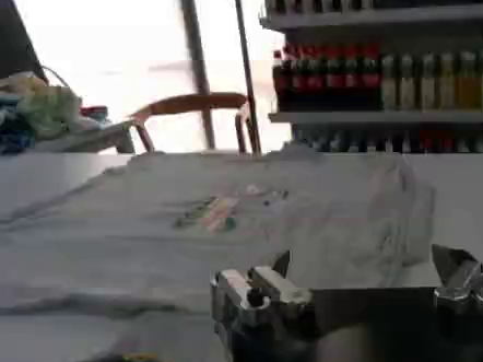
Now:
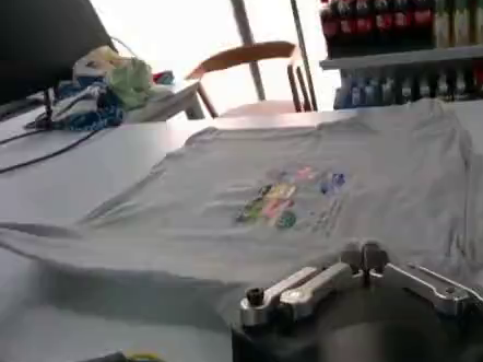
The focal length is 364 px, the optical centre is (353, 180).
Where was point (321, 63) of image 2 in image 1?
[270, 116]
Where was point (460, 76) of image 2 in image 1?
[406, 140]
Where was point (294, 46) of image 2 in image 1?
[244, 98]
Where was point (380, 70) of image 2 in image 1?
[329, 129]
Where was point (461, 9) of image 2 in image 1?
[407, 77]
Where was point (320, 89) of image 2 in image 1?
[267, 141]
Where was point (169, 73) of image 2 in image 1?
[103, 109]
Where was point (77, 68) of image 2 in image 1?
out of view
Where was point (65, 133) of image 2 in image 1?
out of view
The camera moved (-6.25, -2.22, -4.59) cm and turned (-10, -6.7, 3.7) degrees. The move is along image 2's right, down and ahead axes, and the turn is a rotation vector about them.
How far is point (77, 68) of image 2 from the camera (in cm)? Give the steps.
Match in image 1: out of view, so can't triangulate
Depth ~ 109.4 cm
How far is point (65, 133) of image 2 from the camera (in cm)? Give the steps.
Match in image 1: out of view, so can't triangulate
Depth ~ 96.3 cm
